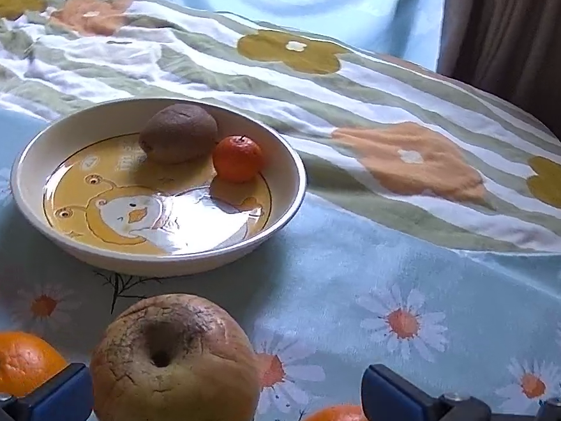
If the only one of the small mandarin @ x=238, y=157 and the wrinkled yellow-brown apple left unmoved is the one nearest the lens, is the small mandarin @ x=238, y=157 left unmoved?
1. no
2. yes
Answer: 1.
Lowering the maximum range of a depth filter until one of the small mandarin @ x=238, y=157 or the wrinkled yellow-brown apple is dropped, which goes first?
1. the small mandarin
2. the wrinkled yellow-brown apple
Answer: 1.
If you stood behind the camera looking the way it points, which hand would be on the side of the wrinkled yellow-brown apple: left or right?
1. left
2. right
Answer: 1.
